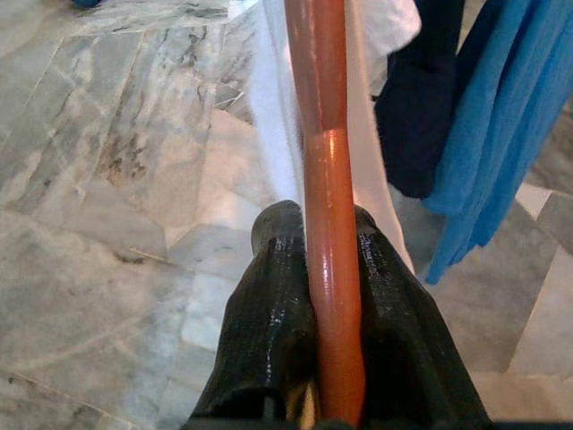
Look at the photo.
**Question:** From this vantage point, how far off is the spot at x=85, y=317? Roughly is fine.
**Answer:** Approximately 798 millimetres

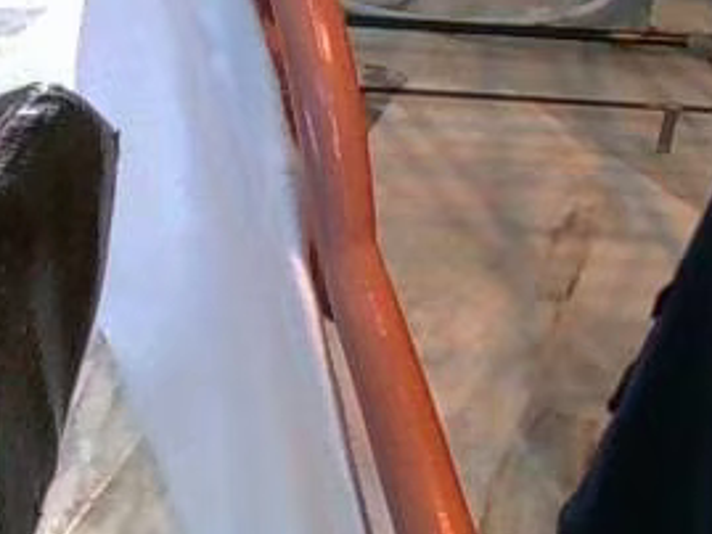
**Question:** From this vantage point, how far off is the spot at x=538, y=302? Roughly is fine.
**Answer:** Approximately 1105 millimetres

